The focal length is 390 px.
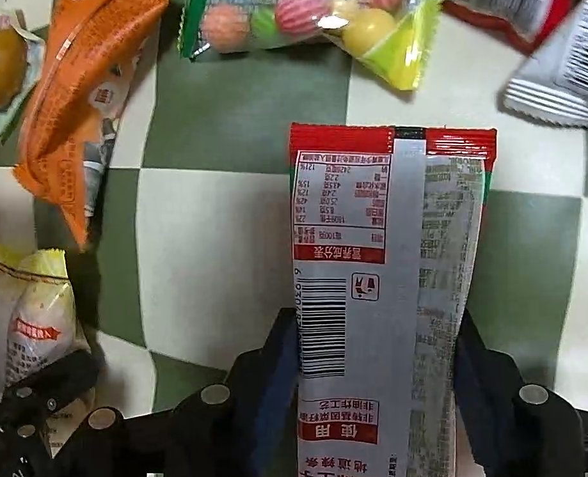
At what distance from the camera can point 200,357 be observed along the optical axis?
0.14 metres

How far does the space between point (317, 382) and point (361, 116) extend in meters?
0.08

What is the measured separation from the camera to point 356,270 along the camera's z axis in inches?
3.72

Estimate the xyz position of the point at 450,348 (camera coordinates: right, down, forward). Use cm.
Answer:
(3.7, 2.7, 8.9)

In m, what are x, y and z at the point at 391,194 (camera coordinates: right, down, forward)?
(0.023, -0.011, 0.091)

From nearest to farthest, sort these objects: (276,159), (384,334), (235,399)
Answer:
(235,399)
(384,334)
(276,159)

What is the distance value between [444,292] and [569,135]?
2.53 inches

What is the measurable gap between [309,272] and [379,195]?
0.03 metres

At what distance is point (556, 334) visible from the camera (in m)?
0.10

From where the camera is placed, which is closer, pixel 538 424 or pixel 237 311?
pixel 538 424

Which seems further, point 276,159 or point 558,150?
point 276,159

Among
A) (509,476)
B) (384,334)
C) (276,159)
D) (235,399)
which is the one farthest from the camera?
(276,159)

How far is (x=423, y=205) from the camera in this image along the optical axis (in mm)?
90

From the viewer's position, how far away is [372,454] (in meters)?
0.10

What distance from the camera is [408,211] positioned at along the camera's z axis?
0.297 ft

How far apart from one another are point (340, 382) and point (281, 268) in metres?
0.04

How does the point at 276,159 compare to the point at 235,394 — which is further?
the point at 276,159

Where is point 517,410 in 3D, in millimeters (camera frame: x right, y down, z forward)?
(39, 32, 58)

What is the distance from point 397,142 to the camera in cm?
9.0

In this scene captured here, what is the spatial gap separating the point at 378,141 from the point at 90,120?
117mm

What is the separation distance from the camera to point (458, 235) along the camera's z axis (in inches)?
3.45

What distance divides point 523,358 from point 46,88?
0.20 meters

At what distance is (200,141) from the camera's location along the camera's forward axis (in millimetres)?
134
